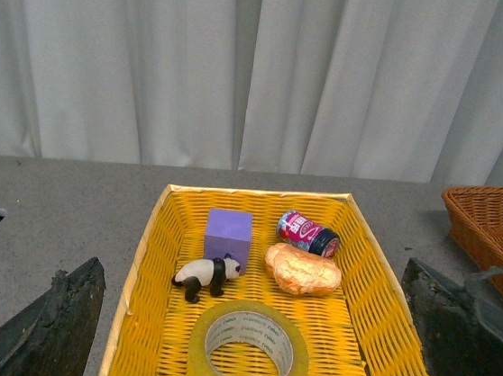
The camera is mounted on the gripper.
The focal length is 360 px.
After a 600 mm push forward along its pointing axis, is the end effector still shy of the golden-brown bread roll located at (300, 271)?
No.
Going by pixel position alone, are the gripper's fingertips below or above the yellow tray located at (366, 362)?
In the picture, the gripper's fingertips are above the yellow tray located at (366, 362).
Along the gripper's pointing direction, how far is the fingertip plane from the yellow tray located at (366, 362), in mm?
About 167 mm along the axis.
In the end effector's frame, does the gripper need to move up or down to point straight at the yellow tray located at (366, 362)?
Shift down.
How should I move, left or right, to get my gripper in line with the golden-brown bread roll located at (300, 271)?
The answer is right.
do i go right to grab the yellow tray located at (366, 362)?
Yes.
